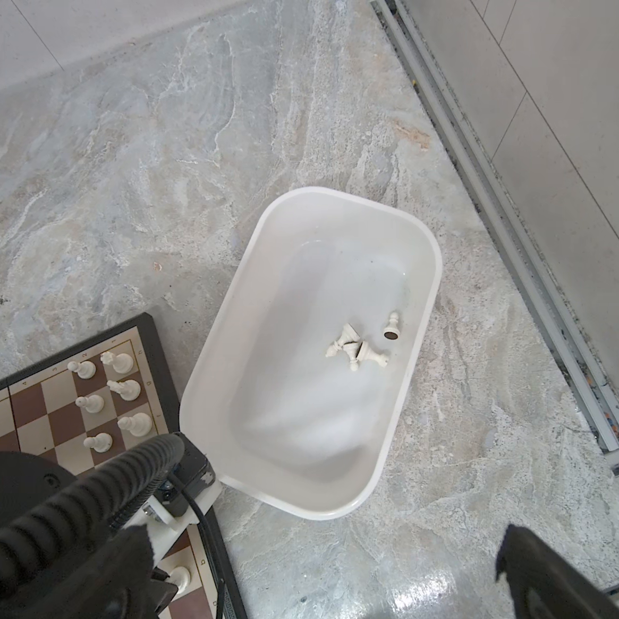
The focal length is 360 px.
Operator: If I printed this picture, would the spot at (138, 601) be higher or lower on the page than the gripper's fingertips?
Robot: lower
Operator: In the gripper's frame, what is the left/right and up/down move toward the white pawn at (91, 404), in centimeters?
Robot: 21 to the left, 11 down
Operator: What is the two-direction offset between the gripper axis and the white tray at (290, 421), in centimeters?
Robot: 3 to the left, 13 down
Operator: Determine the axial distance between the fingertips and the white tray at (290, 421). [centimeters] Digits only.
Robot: 21
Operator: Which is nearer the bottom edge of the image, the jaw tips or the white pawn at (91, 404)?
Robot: the jaw tips
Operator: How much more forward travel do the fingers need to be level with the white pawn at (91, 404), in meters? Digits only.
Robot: 0.22
